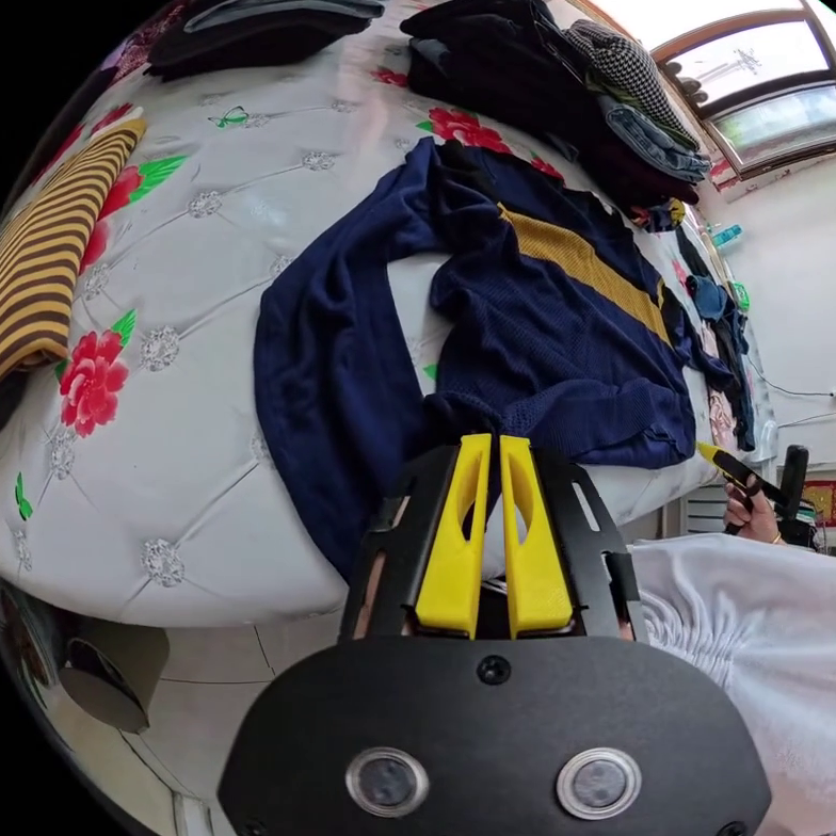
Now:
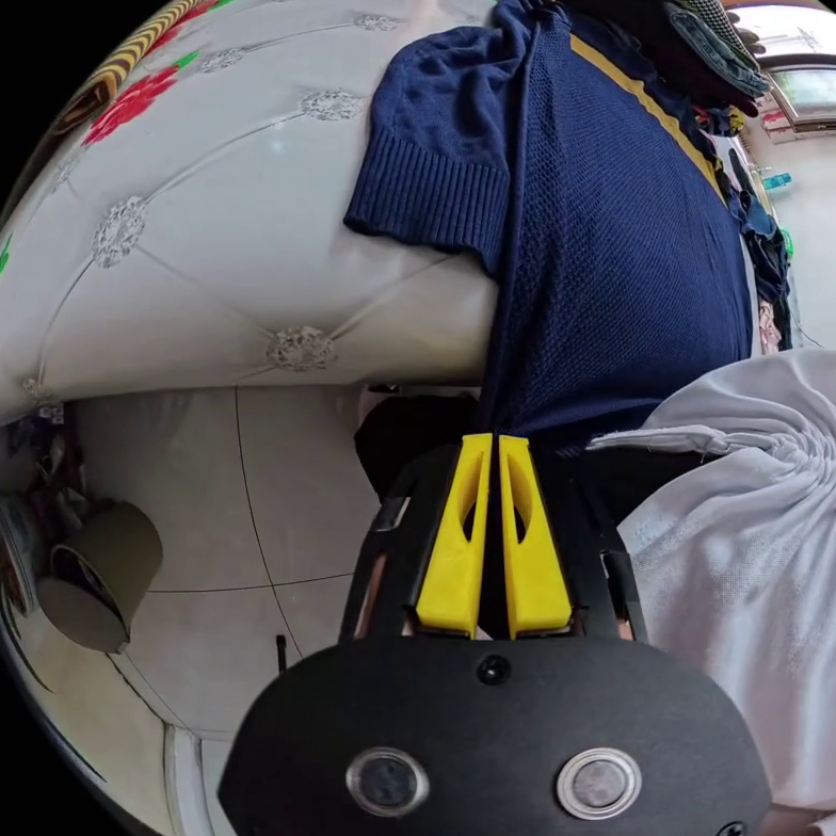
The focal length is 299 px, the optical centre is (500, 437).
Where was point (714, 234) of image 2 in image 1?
[648, 369]
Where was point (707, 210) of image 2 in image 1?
[640, 347]
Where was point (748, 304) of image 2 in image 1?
[689, 415]
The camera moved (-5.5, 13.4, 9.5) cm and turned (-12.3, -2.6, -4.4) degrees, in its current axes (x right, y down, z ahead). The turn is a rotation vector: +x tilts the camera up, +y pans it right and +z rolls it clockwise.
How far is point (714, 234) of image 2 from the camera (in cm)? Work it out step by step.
In image 1: (648, 369)
Lens distortion: too large to triangulate
Estimated depth ≈ 35.0 cm
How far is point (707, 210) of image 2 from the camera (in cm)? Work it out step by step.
In image 1: (640, 347)
Lens distortion: too large to triangulate
Estimated depth ≈ 33.7 cm
